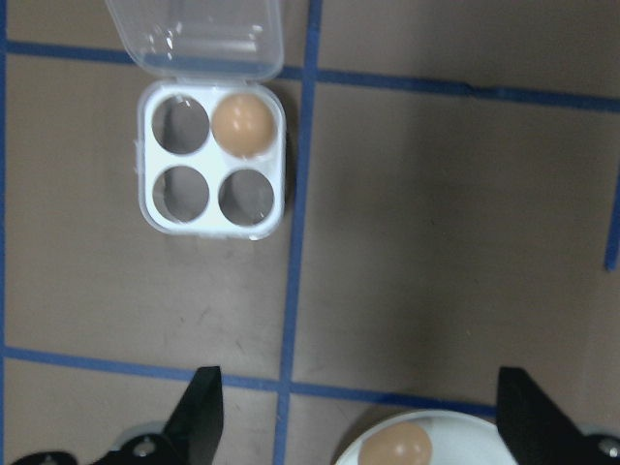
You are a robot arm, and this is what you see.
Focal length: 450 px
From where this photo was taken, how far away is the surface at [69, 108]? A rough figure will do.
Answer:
14 inches
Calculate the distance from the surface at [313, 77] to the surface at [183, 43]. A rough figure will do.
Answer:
4 inches
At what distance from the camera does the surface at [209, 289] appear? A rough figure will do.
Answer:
14 inches
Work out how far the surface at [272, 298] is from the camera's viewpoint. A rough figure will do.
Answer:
14 inches
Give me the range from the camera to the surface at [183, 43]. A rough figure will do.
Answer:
13 inches
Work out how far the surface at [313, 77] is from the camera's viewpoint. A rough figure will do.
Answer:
13 inches
